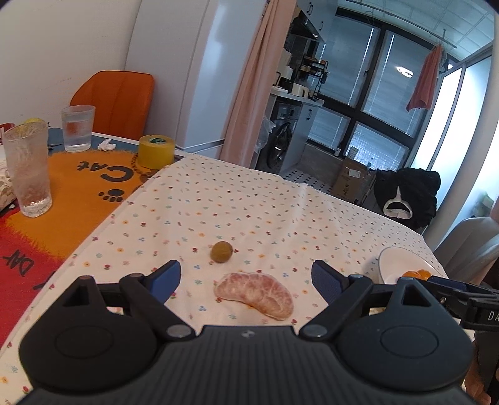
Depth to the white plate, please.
34.6 centimeters
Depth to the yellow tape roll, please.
41.9 centimeters
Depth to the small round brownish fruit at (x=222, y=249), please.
27.5 centimeters
